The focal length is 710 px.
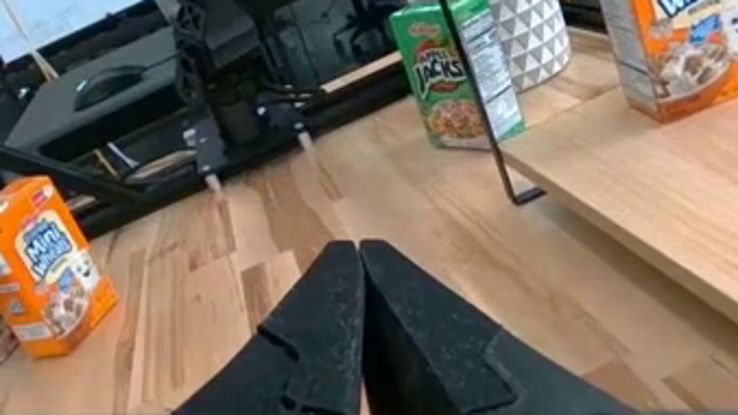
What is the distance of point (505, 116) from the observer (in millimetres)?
578

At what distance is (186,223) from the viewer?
69.7cm

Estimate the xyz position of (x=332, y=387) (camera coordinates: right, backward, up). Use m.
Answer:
(-0.003, -0.065, -0.016)

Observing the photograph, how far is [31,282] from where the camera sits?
20.27 inches

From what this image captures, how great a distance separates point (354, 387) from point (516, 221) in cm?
42.6

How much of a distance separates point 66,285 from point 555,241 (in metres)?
0.368

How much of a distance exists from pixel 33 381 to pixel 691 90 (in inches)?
19.36

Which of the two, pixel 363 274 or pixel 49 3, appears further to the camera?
pixel 49 3

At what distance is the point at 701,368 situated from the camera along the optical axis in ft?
1.074

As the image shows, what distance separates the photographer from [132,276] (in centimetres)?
63.1

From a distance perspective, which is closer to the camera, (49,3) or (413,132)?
(413,132)

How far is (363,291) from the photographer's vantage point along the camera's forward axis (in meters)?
0.088

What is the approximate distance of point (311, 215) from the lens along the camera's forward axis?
1.992 feet

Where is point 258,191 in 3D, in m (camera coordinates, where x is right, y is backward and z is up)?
(-0.111, -0.702, 0.017)

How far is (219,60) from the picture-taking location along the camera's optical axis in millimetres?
676

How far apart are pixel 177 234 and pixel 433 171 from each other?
0.257m

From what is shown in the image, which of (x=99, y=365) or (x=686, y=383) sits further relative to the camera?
(x=99, y=365)

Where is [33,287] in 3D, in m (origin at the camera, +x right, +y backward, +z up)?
(-0.253, -0.516, -0.060)

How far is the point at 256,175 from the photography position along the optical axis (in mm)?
742

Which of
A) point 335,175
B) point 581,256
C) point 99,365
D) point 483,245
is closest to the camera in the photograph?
point 581,256

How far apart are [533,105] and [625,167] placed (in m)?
0.238

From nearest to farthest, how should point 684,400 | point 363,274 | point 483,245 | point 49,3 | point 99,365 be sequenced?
point 363,274 → point 684,400 → point 483,245 → point 99,365 → point 49,3

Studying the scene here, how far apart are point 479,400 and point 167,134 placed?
1.072 m
